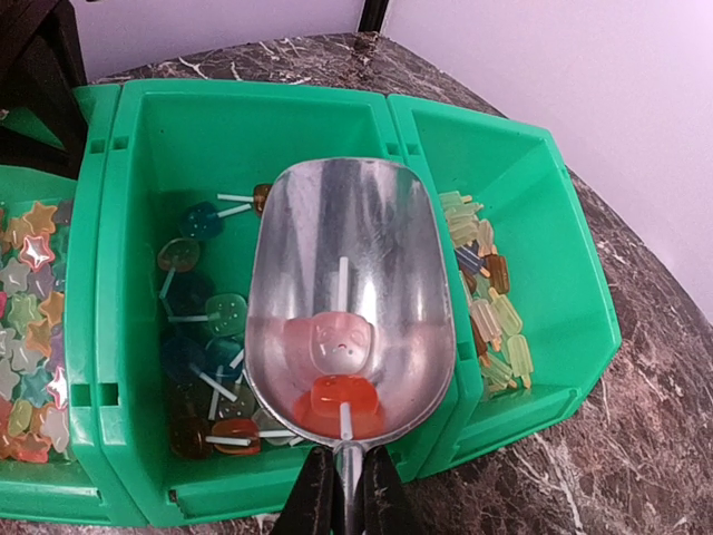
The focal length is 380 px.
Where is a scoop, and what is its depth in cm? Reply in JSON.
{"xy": [360, 211], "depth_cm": 11.9}
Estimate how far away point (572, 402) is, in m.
0.19
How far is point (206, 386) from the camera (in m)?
0.17
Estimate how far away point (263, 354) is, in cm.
9.9
